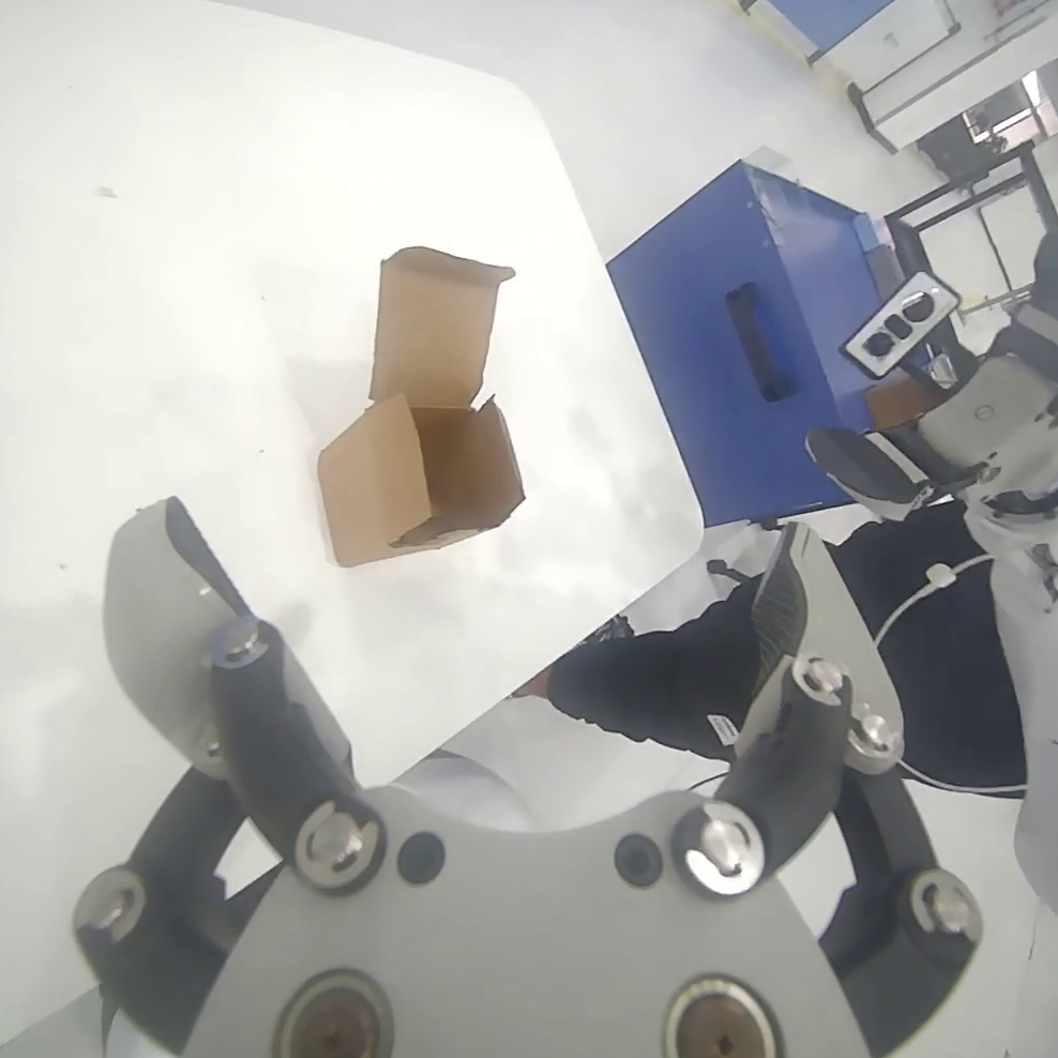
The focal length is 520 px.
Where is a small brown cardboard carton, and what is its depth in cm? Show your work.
Location: (436, 305)
Endpoints: (410, 247), (423, 548)
Apparent size = √((423 − 410)² + (548 − 247)²) = 301 px
True size ≈ 16.2 cm
Distance = focal length × true size ÷ apparent size = 520 × 16.2 ÷ 301 = 28.0 cm
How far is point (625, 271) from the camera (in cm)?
70.3
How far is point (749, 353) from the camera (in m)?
0.593
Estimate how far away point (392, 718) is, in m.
0.340
